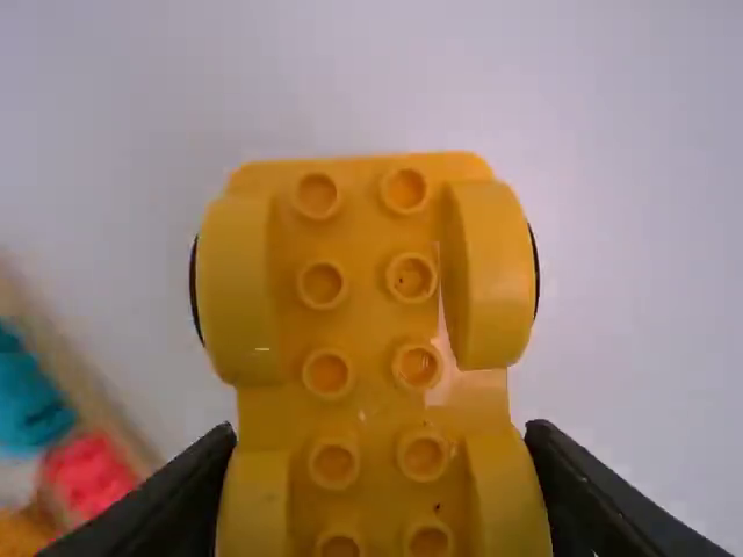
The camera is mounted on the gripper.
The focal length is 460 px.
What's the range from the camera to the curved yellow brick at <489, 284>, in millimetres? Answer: 68 millimetres, roughly.
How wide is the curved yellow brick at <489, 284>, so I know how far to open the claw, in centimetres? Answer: 1.4 centimetres
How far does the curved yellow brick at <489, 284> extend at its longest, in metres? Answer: It's about 0.031 metres long.
